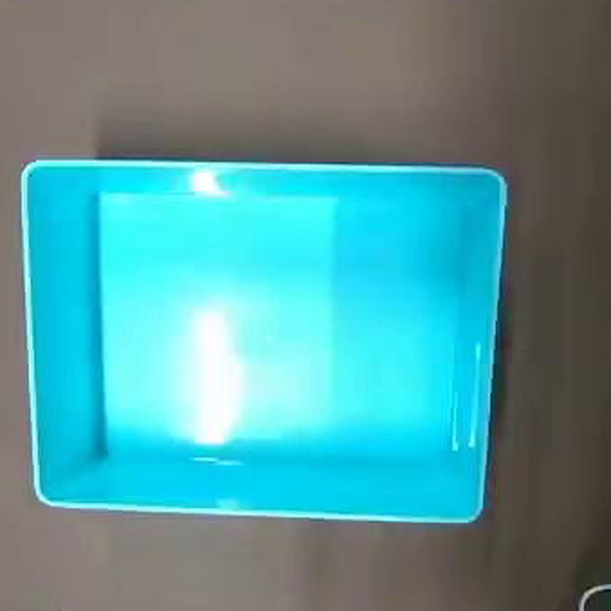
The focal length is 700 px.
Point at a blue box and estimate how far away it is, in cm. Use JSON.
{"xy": [264, 337], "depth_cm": 57.5}
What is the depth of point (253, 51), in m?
0.54
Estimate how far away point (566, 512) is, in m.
0.59
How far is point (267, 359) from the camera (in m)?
0.58
